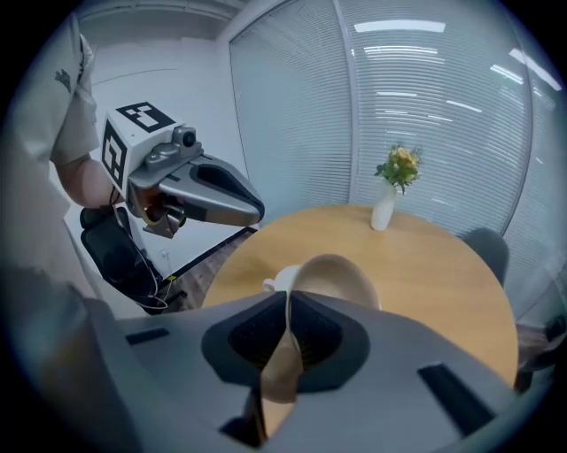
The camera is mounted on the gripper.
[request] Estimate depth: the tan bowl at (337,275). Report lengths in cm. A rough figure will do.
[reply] 14 cm
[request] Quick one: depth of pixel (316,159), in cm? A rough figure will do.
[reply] 86 cm
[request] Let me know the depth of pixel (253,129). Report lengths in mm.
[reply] 1038 mm
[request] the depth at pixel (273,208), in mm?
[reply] 1383 mm
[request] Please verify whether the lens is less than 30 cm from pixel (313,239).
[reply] No
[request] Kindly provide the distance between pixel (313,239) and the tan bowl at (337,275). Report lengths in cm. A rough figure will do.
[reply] 34 cm
